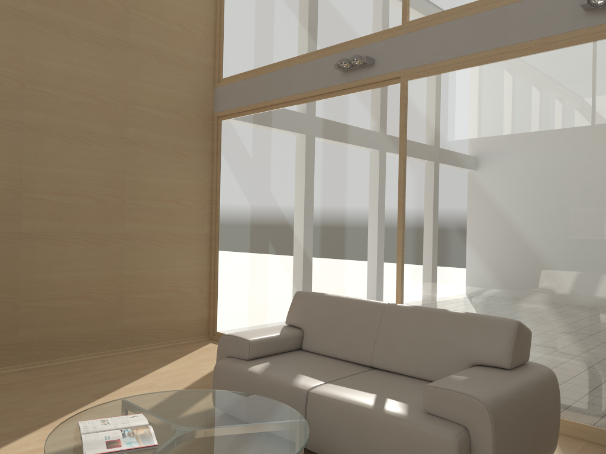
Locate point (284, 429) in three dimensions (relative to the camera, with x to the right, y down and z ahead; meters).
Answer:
(-0.09, 0.97, 2.51)

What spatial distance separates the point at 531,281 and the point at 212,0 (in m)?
4.82

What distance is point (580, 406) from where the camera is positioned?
11.3ft

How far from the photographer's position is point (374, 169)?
4.66 metres

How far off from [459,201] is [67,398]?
3.36 m

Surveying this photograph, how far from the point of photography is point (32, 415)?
3.64 m

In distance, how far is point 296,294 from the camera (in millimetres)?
4150

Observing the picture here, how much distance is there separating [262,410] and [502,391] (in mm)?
1219

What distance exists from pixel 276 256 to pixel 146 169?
1.69 meters

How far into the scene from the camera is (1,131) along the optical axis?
4.63 m

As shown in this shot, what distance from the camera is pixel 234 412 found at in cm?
272

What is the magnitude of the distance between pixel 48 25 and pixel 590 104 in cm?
463

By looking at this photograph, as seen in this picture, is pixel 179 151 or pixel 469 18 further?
pixel 179 151

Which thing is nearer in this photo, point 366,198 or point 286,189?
point 366,198

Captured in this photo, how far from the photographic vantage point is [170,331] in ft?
19.3

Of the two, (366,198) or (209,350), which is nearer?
(366,198)

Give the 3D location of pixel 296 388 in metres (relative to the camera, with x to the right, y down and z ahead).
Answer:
(-0.04, 0.95, 3.07)

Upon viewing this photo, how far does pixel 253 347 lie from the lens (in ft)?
11.8

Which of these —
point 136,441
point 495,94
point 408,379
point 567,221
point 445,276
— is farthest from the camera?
point 445,276

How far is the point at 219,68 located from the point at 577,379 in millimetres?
4912

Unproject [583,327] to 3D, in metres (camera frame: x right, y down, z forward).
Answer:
(1.84, 0.66, 3.43)

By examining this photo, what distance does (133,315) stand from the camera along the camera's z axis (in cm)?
556

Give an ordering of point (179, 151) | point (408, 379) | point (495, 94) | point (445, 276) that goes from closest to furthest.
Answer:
point (408, 379) → point (495, 94) → point (445, 276) → point (179, 151)
